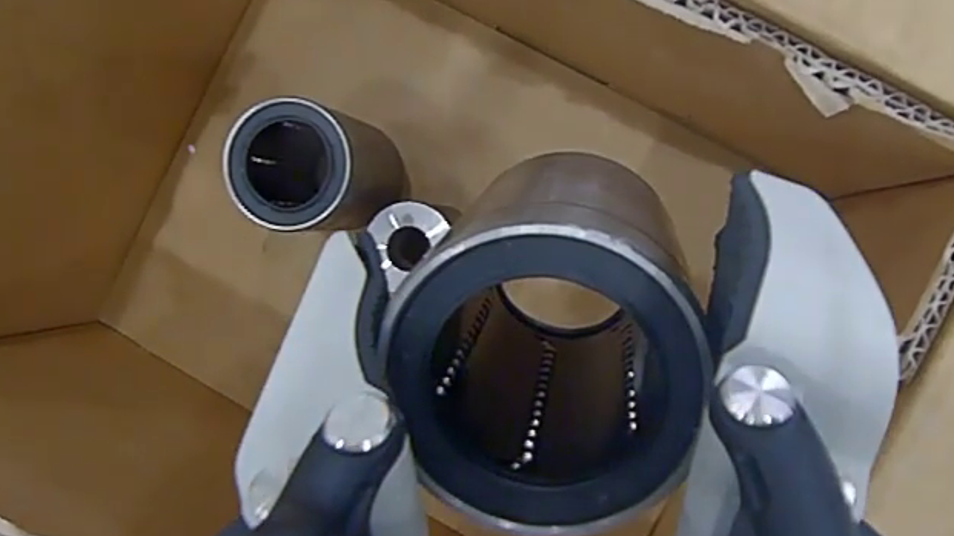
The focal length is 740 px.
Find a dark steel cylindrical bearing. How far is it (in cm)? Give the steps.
Pixel: (303, 168)
Edges: (312, 102), (316, 228)
Size in pixels = sqrt((316 - 312)^2 + (228 - 102)^2) = 126 px
Physical size ≈ 4.7 cm
Distance = focal length * physical size / size in pixels = 740 * 4.7 / 126 = 27.6 cm
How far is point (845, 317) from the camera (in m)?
0.094
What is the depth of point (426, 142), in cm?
34.5
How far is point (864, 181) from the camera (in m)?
0.264
